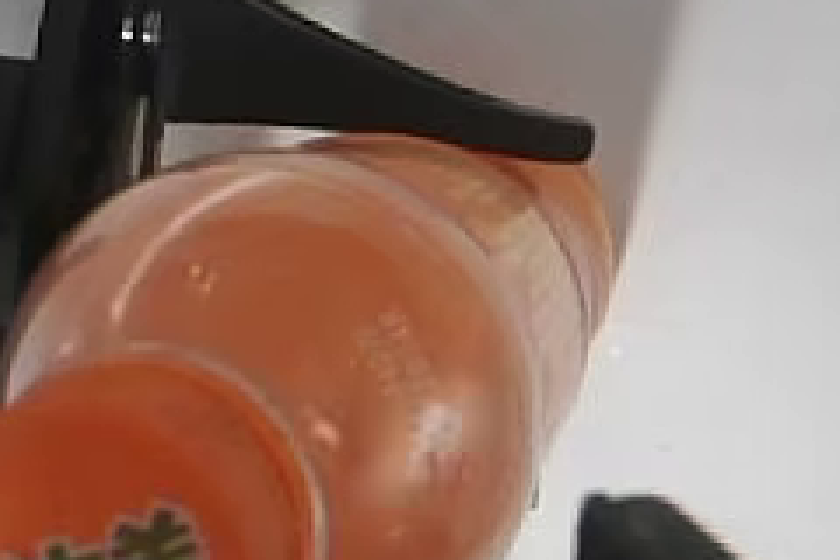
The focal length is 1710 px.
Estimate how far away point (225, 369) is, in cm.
15.1
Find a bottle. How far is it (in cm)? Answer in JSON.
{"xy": [295, 372], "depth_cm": 15.8}
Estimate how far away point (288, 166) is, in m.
0.191
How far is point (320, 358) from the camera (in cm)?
16.1
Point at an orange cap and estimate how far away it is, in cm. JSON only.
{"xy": [124, 533], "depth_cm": 13.4}
